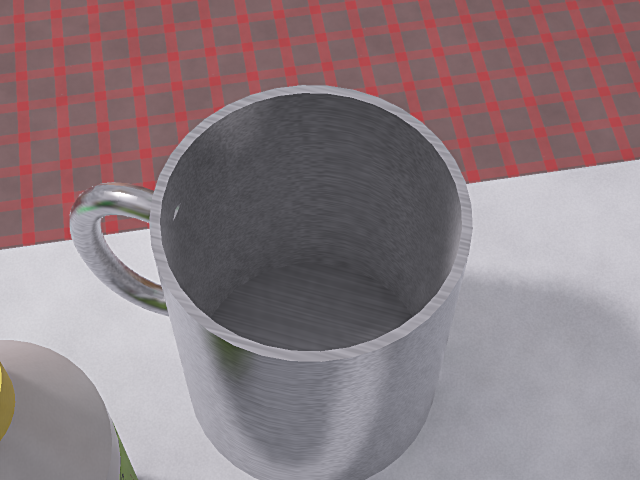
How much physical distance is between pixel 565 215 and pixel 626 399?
7.9 cm

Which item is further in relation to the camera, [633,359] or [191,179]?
[633,359]

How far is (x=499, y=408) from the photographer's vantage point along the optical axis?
0.401 m

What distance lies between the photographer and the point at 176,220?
338 millimetres

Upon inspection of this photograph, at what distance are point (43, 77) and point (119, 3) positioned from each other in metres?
0.167

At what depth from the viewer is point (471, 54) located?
158.6 cm

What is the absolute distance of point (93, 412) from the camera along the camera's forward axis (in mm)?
287

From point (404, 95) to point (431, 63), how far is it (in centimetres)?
7.0

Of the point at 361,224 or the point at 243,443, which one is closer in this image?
the point at 243,443

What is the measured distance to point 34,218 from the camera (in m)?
1.447

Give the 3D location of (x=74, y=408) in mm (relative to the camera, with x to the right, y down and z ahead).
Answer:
(-62, 43, 281)

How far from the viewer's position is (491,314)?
42.0 cm

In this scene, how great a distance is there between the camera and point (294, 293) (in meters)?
0.420

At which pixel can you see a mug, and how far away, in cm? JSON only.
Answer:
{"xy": [300, 270], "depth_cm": 42.5}

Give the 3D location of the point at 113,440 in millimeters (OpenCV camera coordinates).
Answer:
(-54, 52, 291)

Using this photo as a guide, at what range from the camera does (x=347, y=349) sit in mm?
292

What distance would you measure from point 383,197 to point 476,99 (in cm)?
120.5

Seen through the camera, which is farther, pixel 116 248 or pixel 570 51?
pixel 570 51
